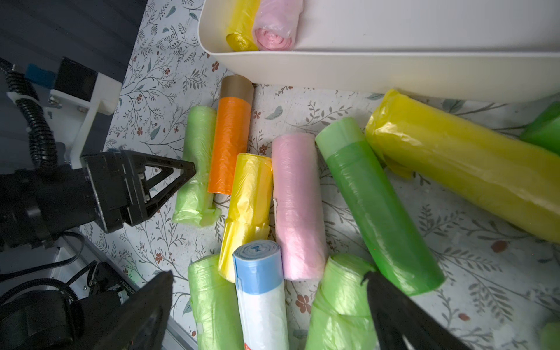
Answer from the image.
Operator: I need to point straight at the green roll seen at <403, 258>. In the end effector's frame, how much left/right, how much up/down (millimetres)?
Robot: It's 101 mm right and 36 mm down.
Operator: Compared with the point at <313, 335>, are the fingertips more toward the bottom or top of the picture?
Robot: The fingertips are nearer the top of the picture than the point at <313, 335>.
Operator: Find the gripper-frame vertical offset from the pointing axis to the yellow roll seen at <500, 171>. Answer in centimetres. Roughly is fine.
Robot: Shift 3 cm up.
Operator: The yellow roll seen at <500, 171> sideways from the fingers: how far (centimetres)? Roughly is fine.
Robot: About 15 cm right.
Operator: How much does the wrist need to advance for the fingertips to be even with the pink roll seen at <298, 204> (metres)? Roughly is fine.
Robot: Roughly 0.09 m.
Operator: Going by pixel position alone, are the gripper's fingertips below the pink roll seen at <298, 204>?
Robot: Yes.
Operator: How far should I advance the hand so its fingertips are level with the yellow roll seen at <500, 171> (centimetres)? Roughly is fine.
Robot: Estimated 6 cm.
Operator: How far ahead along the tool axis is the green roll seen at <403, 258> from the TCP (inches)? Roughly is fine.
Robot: 2 in from the fingertips.
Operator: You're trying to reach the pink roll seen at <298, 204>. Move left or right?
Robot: For the pink roll seen at <298, 204>, it's right.
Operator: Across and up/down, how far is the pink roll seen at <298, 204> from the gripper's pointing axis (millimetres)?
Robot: Move the gripper 25 mm right and 23 mm down.
